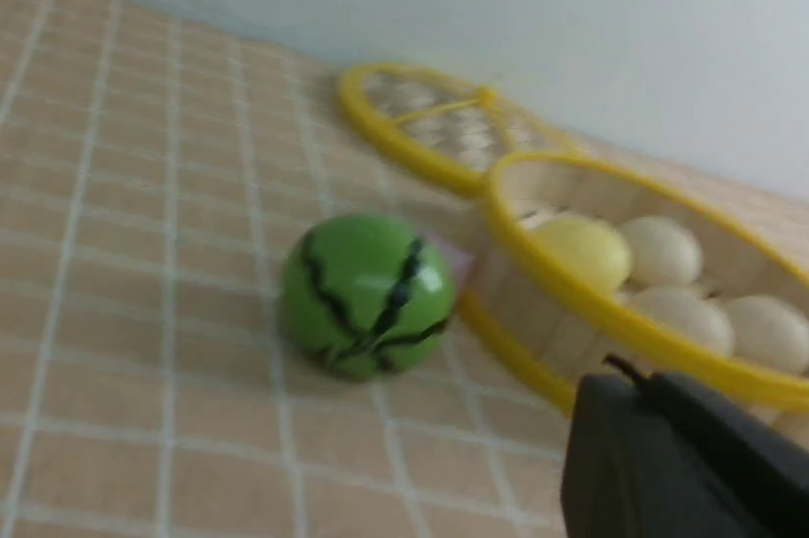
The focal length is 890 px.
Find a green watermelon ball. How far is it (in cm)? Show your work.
Pixel: (366, 295)
Endpoints: (284, 265), (448, 326)
Size in pixels = sqrt((448 - 284)^2 + (326 - 265)^2) = 175 px
Real size: about 7.5 cm
Distance from the camera = focal length * real size / size in pixels = 890 * 7.5 / 175 = 38.1 cm
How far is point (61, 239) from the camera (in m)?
0.421
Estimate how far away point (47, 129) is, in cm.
50.9
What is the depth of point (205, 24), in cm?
76.8
